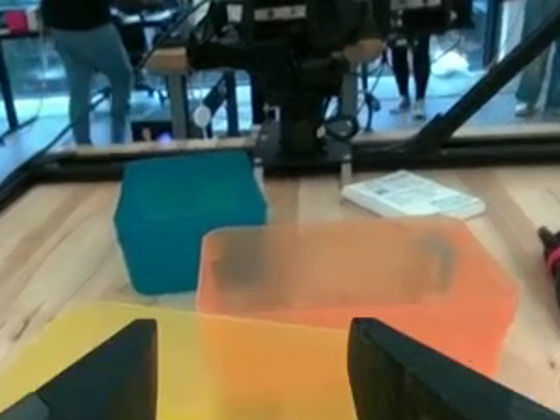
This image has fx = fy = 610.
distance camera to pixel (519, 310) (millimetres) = 460
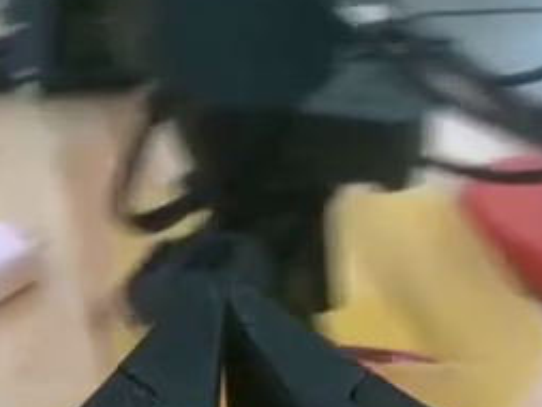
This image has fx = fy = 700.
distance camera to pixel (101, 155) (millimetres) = 525
